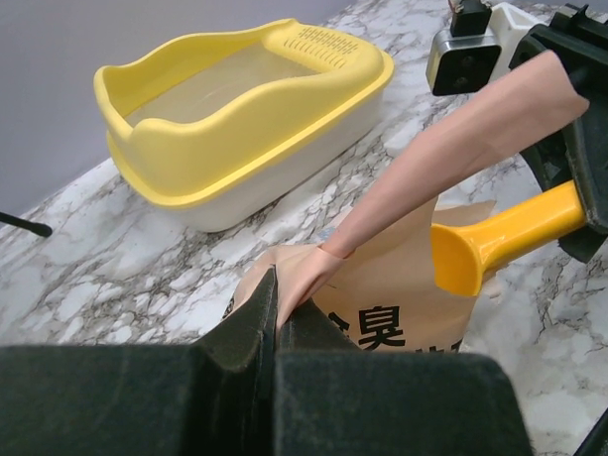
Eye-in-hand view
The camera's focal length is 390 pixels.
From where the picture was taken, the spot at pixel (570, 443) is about 27.6 cm away.
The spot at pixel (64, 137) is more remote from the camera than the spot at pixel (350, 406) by 58.5 cm.
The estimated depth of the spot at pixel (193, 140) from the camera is 38.3 cm.
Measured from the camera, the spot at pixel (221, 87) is 62.9 cm away.
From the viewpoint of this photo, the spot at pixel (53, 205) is 61.3 cm away.
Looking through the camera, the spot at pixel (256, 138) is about 41.5 cm away.
